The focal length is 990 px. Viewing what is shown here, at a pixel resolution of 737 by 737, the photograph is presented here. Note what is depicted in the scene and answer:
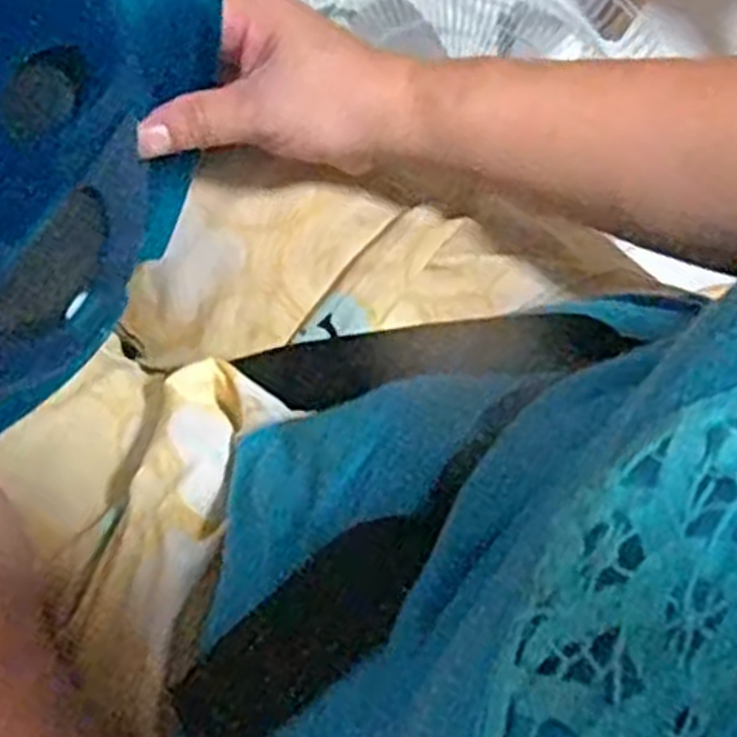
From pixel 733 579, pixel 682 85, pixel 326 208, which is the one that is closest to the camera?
pixel 733 579

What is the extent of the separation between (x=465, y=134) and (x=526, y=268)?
8.6 centimetres

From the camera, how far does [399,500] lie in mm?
311

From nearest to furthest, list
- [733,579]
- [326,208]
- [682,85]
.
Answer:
[733,579]
[682,85]
[326,208]

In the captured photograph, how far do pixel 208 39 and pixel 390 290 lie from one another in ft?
0.414

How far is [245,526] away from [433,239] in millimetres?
151

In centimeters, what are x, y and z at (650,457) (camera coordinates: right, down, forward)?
(6.0, 1.8, 22.6)

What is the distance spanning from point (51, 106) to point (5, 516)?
0.480ft

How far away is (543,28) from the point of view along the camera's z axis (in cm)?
109.1

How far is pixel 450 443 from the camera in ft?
1.044

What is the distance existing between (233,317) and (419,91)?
13.2 centimetres

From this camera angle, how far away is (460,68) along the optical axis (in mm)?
392

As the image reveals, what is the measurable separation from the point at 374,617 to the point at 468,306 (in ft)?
0.572

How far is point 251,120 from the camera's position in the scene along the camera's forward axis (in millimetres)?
371

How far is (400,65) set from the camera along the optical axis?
388mm

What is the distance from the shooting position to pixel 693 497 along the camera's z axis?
0.714 feet

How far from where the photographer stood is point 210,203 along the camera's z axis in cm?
43.4

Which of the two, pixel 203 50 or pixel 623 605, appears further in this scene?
pixel 203 50

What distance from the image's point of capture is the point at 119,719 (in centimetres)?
33.3

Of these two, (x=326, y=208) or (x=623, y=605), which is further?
(x=326, y=208)

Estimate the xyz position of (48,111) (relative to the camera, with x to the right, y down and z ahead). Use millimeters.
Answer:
(-114, -92, 337)

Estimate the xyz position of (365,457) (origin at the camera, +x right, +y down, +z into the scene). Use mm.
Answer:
(-2, 29, 340)
